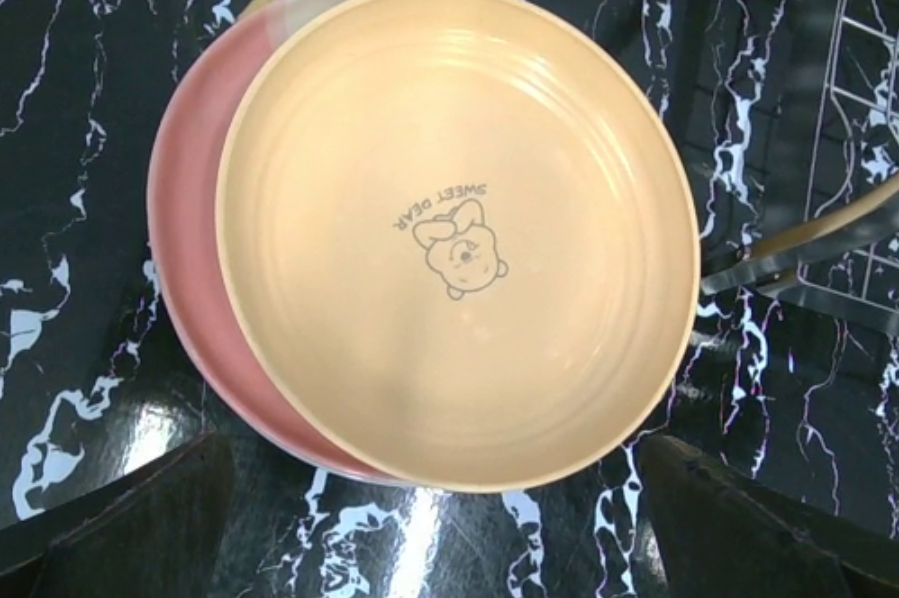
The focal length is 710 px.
Measured from the fingertips, the tan plate at (458, 222) is 16.5 cm away.
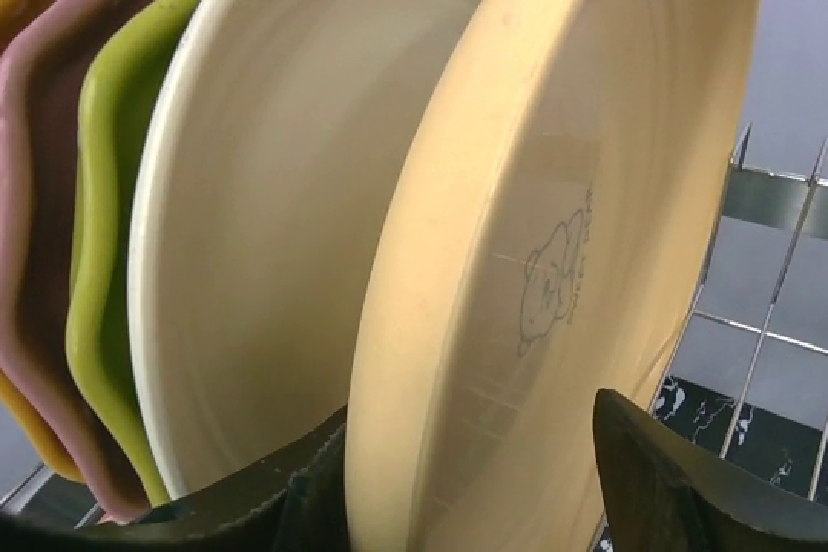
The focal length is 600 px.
Measured from the fingertips, the tan plate at (571, 28) is 9.3 cm away.
